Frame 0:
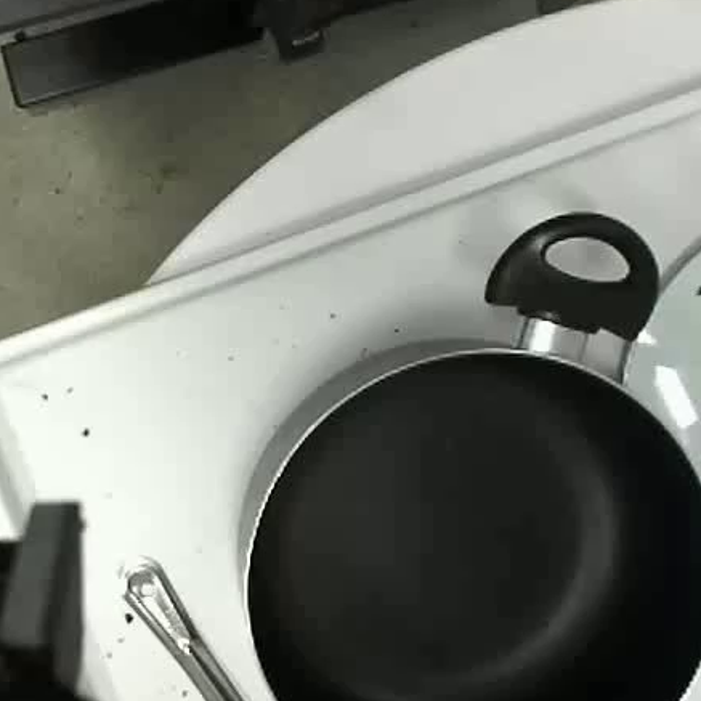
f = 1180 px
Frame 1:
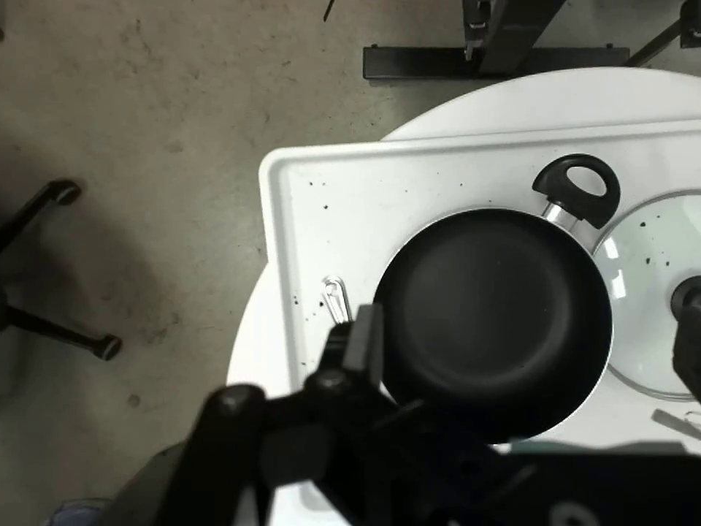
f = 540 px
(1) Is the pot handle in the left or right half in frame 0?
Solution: Right
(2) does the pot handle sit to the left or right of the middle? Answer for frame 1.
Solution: Right
